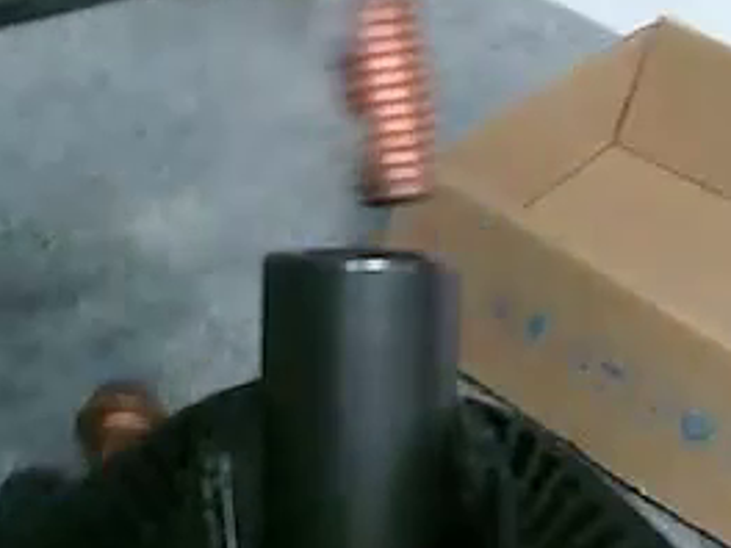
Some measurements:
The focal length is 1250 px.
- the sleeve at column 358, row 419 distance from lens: 11.7 centimeters
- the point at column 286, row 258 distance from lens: 11.9 centimeters
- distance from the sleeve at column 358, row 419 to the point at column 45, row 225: 24.4 centimeters
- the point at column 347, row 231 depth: 36.8 centimeters
